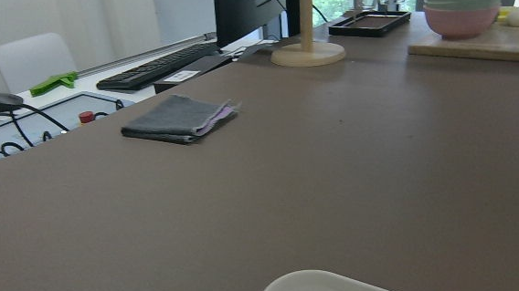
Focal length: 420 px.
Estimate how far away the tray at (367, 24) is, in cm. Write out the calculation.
True span ~ 16.7 cm
Edge pixels: (332, 24), (401, 24)
Apparent span = 401 - 332 = 69 px
Distance = focal length * true span / apparent span = 420 * 16.7 / 69 = 101.7 cm
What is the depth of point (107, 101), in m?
0.951
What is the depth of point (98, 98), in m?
0.974
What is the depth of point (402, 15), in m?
1.066
